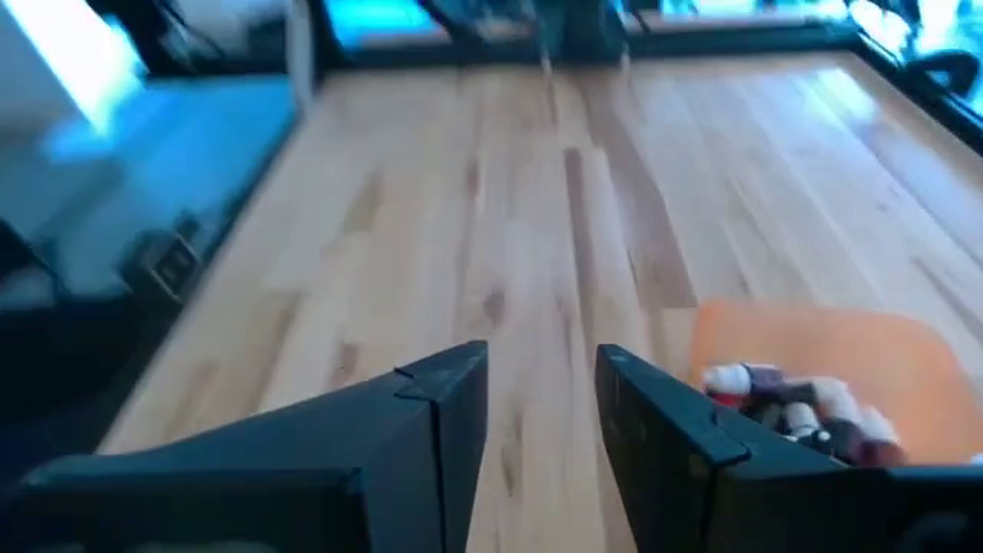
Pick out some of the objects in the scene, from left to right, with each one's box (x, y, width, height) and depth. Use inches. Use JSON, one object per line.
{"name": "orange plastic tray", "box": [688, 300, 295, 164], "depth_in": 13.1}
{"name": "small bottle", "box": [703, 363, 83, 44], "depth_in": 11.2}
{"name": "small bottle", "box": [785, 402, 47, 53], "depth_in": 10.8}
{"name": "small bottle", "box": [813, 378, 52, 86], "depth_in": 10.7}
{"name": "small bottle", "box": [857, 407, 49, 60], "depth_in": 10.0}

